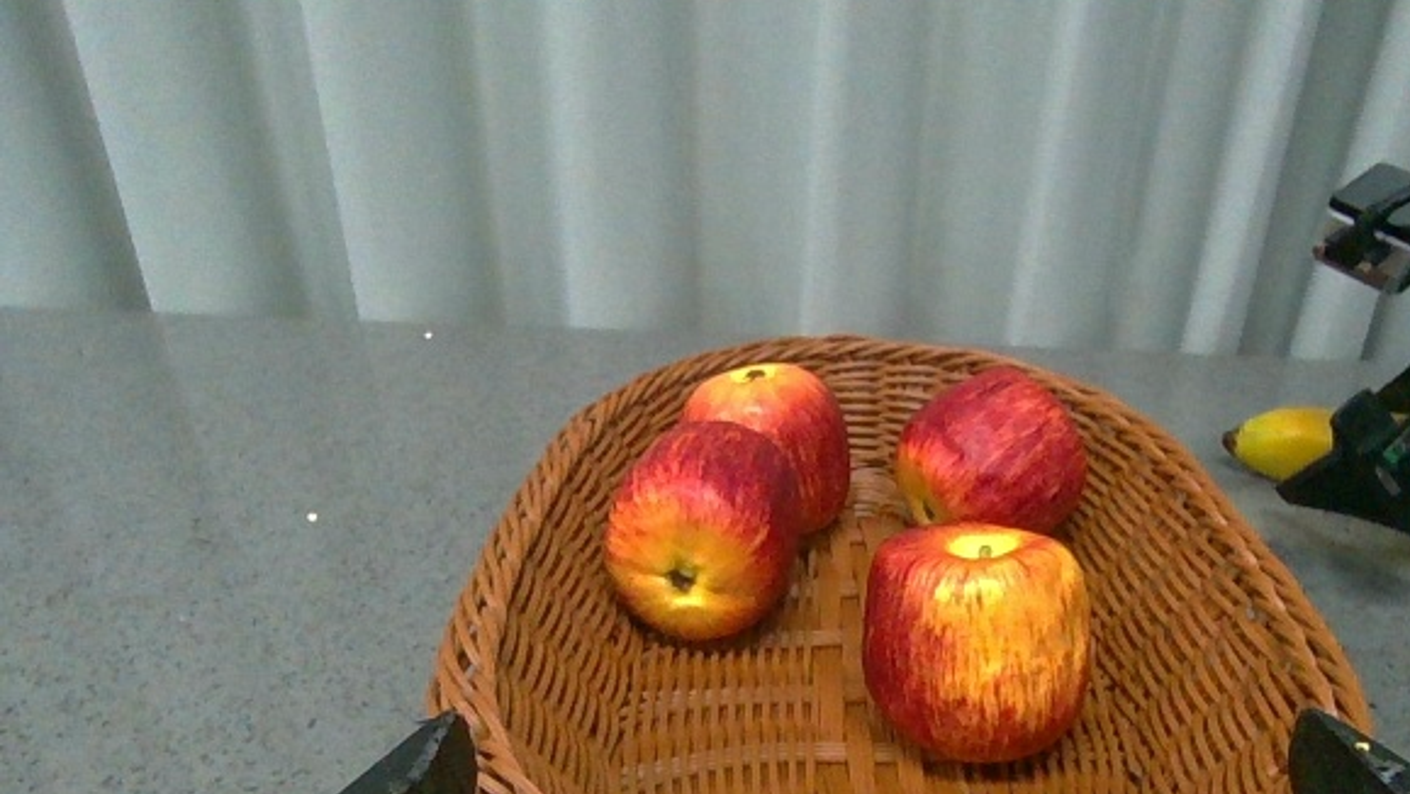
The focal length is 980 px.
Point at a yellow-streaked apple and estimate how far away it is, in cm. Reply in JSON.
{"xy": [782, 400], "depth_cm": 37.1}
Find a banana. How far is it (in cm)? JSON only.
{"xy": [1274, 442], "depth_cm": 47.7}
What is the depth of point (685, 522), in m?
0.31
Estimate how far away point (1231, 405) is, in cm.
57.8
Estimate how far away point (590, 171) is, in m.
0.62
